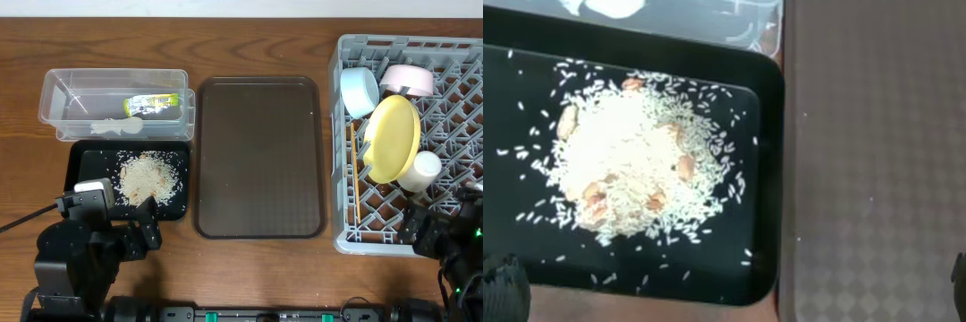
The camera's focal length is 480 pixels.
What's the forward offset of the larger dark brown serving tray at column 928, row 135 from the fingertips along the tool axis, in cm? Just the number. 29.4
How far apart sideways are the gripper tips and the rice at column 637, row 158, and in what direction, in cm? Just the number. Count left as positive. +7.4
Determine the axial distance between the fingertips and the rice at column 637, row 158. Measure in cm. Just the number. 23.0
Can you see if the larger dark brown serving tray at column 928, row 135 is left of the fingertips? nope
